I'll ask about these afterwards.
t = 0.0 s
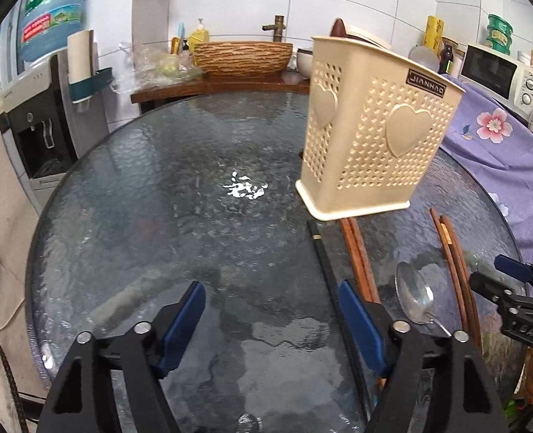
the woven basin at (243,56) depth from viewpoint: 59.9 cm
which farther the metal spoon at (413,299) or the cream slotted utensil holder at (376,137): the cream slotted utensil holder
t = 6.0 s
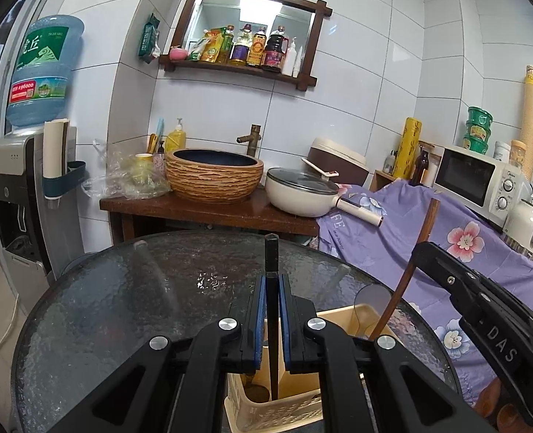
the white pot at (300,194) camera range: 74.3 cm
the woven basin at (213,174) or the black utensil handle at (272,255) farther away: the woven basin
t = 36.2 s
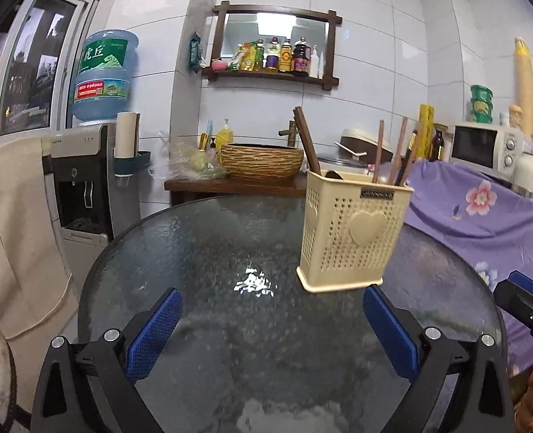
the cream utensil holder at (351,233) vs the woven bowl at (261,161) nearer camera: the cream utensil holder
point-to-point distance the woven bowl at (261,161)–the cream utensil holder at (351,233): 66.3 cm
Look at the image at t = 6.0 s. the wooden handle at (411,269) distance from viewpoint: 13.1 cm
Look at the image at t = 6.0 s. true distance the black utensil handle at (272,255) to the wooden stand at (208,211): 63.1 cm
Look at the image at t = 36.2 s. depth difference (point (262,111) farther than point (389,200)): 93.7 cm
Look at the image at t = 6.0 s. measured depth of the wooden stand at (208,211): 71.2 cm
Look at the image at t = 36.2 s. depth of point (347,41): 101.3 cm
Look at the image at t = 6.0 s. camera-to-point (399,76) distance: 98.8 cm
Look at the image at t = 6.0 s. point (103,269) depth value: 36.0 cm
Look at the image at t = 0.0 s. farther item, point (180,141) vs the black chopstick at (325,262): point (180,141)
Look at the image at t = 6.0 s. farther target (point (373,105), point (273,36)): point (373,105)
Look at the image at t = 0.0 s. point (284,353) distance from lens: 12.2 cm
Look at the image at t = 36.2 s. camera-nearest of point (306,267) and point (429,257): point (306,267)
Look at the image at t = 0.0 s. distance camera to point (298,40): 86.7 cm
